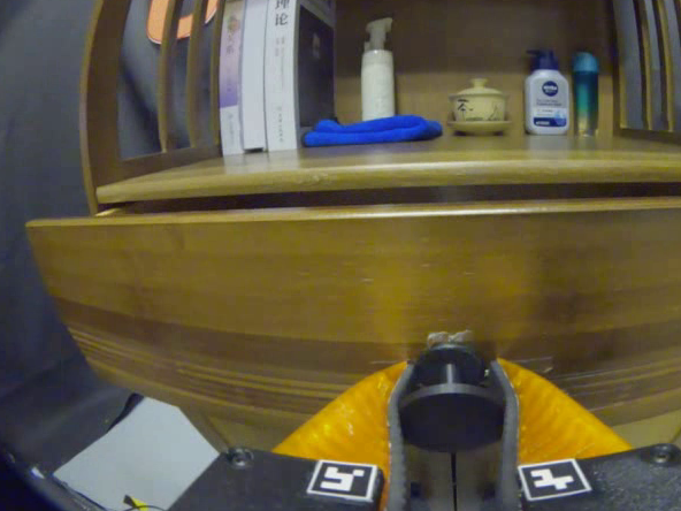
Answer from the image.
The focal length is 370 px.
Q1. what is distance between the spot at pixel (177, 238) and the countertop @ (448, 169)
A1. 5.2 inches

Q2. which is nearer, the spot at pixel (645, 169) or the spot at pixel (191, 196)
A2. The spot at pixel (645, 169)

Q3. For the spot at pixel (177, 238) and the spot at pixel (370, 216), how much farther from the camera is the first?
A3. 1.1 inches

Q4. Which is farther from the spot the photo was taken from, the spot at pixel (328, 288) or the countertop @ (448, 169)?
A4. The countertop @ (448, 169)

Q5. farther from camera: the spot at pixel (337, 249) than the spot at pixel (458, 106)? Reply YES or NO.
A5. NO

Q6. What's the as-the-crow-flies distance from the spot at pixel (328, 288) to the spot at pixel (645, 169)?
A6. 6.8 inches

